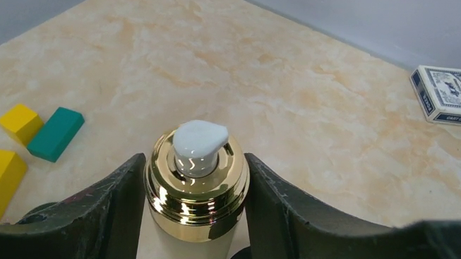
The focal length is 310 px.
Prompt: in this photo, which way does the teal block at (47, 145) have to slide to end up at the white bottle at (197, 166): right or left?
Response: right

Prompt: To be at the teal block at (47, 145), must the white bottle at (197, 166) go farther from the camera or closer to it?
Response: farther

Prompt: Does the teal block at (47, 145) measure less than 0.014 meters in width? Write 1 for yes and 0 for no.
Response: 0

